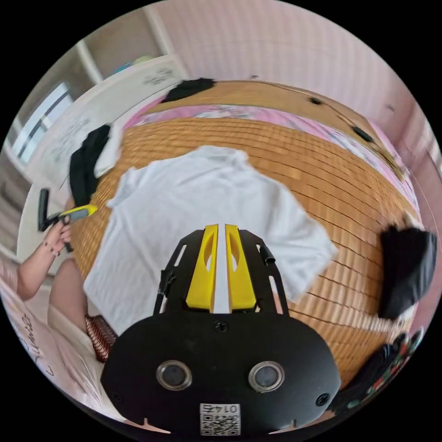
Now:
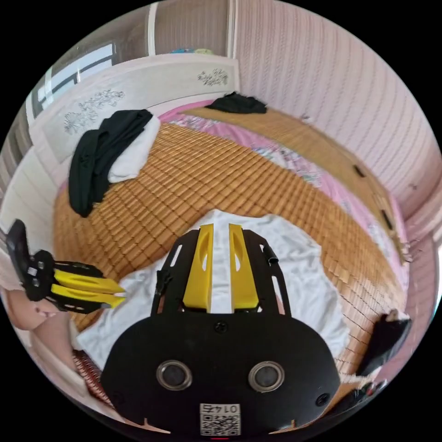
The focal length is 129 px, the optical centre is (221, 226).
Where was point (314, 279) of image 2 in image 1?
[247, 179]
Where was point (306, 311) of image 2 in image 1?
[244, 207]
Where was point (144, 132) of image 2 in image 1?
[110, 139]
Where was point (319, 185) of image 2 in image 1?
[256, 118]
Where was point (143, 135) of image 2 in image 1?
[110, 141]
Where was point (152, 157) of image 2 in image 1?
[123, 152]
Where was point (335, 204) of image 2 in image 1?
[275, 126]
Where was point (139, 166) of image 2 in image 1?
[114, 160]
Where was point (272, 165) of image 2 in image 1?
[208, 120]
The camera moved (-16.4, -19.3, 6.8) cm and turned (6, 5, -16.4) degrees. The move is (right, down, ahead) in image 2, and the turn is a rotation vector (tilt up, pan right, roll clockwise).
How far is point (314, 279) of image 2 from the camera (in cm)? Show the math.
Match in image 1: (247, 179)
Lens distortion: too large to triangulate
Estimated depth ~ 25.0 cm
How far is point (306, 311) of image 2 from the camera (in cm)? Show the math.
Match in image 1: (244, 207)
Lens distortion: too large to triangulate
Estimated depth ~ 21.8 cm
